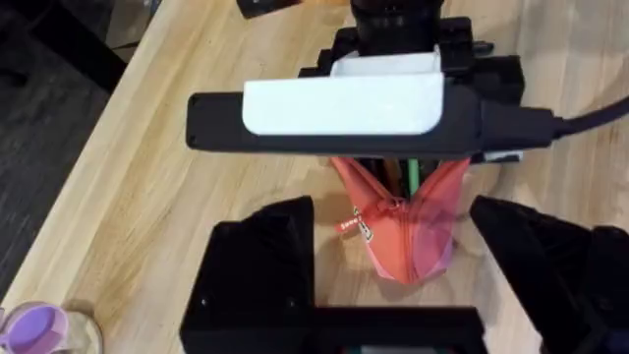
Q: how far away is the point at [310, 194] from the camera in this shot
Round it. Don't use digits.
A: seventeen inches
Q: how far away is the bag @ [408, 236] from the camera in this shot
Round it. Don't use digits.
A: thirteen inches
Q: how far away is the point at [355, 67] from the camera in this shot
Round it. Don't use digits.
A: eight inches
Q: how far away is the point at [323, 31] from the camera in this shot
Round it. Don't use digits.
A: twenty inches
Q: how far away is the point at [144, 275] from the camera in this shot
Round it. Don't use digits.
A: seventeen inches
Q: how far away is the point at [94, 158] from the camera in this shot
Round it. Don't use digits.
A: twenty inches
